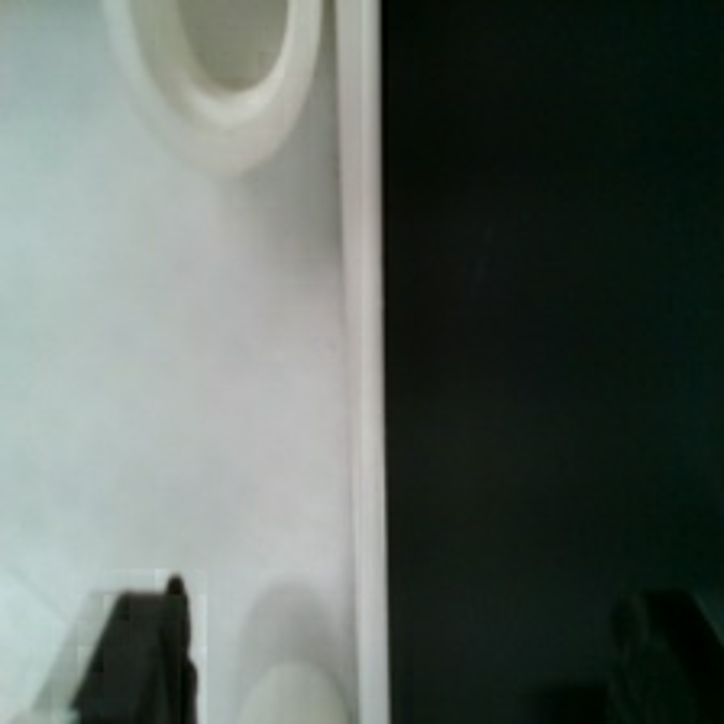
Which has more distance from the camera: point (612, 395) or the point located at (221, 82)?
Comparing point (612, 395) and the point located at (221, 82), the more distant object is point (612, 395).
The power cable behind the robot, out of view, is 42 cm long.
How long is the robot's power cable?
The power cable is 42 cm long.
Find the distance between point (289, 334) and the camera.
The range from the camera to point (289, 334) is 12.0 cm.
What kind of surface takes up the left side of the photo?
A plain, pale grey-white surface
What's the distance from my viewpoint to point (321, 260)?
From the lens, point (321, 260) is about 11.7 cm away.
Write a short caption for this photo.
A blurry wrist-camera view of a pale surface with a white ring, beside a large black area.
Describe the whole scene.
The photo is blurry and split by a white strip running from top to bottom, with a pale surface on the left and a nearly black area on the right. A white ring-shaped object is partly in view at the top left, and a rounded white object peeks in at the bottom. Dark gripper fingers show at the two bottom corners.
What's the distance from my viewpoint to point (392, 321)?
From the lens, point (392, 321) is about 12.4 cm away.
